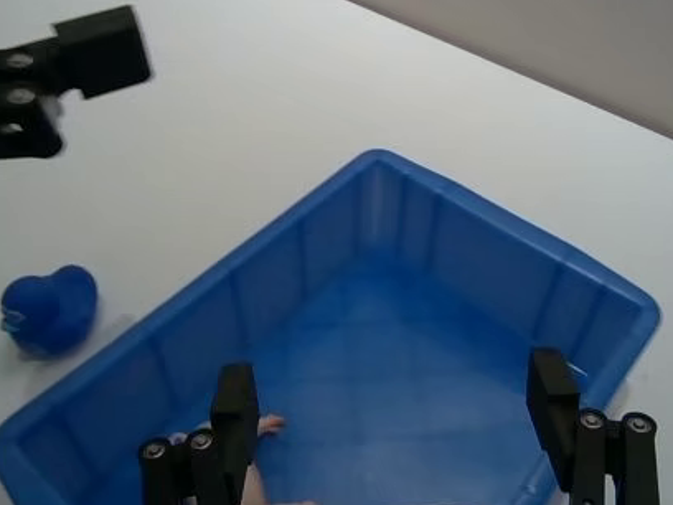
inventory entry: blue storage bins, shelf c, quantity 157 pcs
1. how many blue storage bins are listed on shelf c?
157 pcs
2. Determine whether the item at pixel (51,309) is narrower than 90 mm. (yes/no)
yes
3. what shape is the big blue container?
it's rectangular with rounded corners.
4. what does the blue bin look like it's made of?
plastic
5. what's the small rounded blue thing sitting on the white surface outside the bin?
it looks like a blue rubber duck.
